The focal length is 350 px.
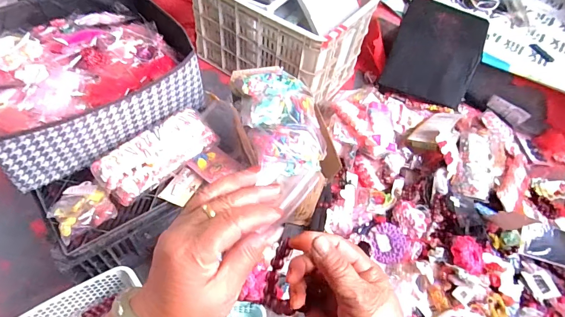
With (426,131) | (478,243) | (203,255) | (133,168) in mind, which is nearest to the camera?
(203,255)

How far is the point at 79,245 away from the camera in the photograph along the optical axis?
2.062 ft

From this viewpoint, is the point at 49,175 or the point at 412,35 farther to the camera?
the point at 412,35

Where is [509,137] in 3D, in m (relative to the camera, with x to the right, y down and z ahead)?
(0.765, -0.070, 1.169)

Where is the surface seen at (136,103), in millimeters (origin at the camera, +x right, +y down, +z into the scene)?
(-269, -102, 640)

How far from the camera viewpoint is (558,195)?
107.2cm

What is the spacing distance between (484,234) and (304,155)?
0.540 metres

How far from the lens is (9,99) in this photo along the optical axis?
601 mm

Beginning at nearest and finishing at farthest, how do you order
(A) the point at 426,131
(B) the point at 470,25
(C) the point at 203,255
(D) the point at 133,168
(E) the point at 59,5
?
(C) the point at 203,255
(D) the point at 133,168
(E) the point at 59,5
(A) the point at 426,131
(B) the point at 470,25

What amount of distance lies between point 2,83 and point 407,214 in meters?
0.910

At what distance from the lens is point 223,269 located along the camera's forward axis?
0.236 metres

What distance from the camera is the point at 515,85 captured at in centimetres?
115.9

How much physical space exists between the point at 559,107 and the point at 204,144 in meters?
1.157

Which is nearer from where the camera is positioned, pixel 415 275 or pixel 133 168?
pixel 133 168

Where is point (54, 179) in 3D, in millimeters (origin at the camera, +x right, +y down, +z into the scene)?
(-448, 42, 680)

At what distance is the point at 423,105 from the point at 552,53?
50.1cm

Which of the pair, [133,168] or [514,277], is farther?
[514,277]

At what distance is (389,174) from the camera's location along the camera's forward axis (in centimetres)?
100.4

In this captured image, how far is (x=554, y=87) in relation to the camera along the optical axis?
1111 millimetres

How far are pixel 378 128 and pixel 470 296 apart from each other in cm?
47.7

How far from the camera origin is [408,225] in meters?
0.879

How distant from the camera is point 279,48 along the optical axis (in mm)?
986

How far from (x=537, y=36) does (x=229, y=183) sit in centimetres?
147.6
